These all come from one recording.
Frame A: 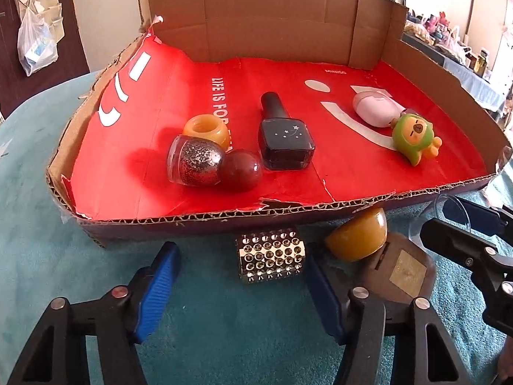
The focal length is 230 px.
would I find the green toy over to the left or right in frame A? right
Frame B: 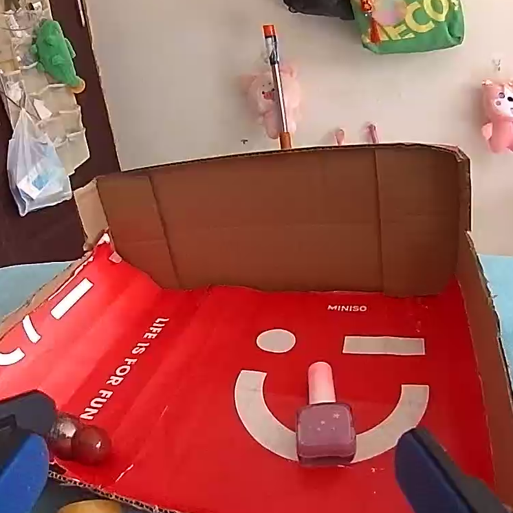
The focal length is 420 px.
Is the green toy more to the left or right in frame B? left
